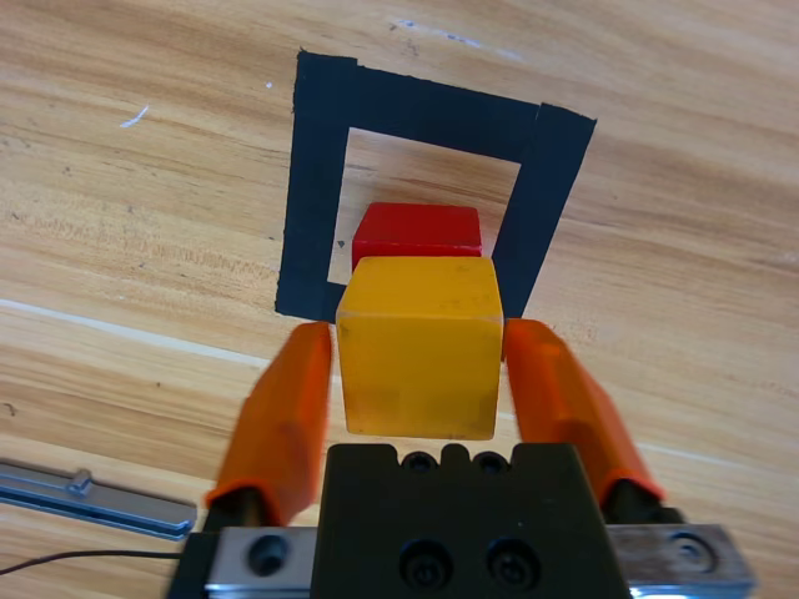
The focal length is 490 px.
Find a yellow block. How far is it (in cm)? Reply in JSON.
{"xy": [420, 323], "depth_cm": 11.8}
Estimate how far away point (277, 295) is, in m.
0.209
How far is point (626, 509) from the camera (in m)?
0.089
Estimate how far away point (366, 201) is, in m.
0.185
